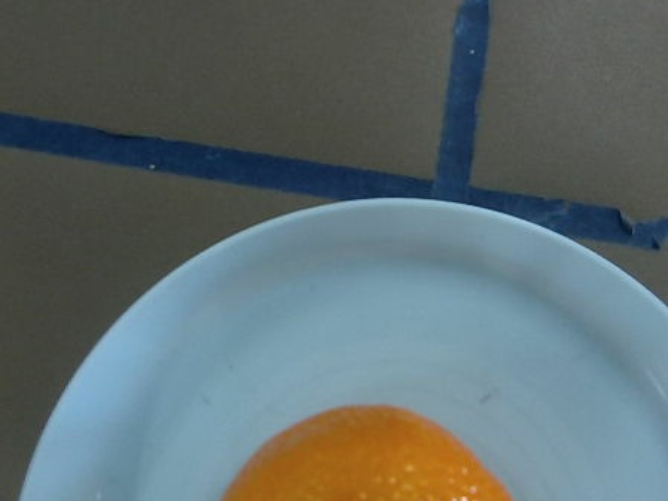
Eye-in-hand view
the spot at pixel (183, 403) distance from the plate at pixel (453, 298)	8 centimeters
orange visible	Yes
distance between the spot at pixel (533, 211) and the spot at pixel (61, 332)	14 centimeters
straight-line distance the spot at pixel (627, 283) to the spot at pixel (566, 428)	4 centimeters
